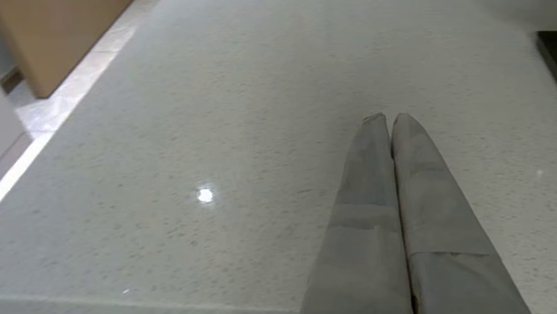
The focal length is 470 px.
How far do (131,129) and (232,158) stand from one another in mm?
121

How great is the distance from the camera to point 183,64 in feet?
1.934

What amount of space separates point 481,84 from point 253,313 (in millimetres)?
353

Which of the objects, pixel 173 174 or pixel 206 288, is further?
pixel 173 174

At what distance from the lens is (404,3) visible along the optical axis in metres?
0.653

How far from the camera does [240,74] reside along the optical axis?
562mm

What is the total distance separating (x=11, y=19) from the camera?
172.0 centimetres

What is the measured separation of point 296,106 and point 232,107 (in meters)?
0.070

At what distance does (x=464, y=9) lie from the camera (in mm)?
627

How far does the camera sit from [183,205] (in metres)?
0.422

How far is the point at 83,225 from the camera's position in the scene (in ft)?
1.374

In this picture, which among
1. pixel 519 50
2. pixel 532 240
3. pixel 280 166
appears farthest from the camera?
pixel 519 50

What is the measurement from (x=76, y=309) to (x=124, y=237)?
6.3cm

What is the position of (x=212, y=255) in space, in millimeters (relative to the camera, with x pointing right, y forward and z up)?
(-52, 379, -78)

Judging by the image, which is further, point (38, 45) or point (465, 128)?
point (38, 45)

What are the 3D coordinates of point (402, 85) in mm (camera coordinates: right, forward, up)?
(140, 517, 82)

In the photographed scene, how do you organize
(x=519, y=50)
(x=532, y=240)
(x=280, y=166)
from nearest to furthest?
(x=532, y=240), (x=280, y=166), (x=519, y=50)

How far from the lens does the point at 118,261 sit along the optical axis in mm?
387

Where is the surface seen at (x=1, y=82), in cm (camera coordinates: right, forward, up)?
(-99.3, 183.0, 26.8)

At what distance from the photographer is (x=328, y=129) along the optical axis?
0.475 metres

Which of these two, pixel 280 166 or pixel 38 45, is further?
pixel 38 45

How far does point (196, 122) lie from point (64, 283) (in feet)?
0.649

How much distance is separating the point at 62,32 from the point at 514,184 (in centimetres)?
196.0
